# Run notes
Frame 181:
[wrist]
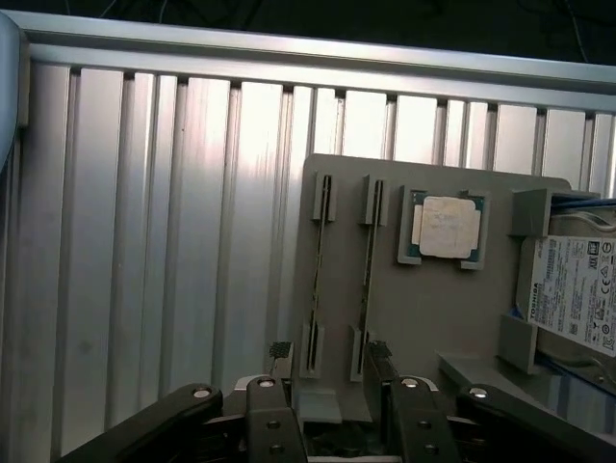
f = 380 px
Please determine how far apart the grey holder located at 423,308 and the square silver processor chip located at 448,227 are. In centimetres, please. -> Approx. 6.4 cm.
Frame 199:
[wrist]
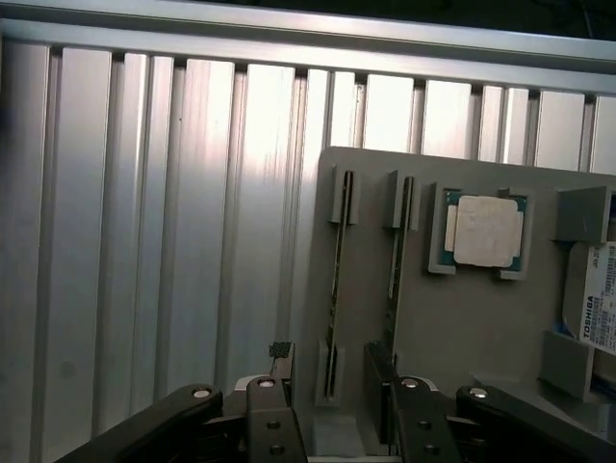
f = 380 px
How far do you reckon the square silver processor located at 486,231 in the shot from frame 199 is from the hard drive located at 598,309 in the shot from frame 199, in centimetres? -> Approx. 7.5 cm.
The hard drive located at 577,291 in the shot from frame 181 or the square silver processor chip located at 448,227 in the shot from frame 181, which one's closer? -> The hard drive.
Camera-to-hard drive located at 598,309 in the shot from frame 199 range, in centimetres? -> Approx. 21.6 cm.
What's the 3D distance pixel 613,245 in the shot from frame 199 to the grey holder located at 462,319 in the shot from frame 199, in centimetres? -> Approx. 9.3 cm.
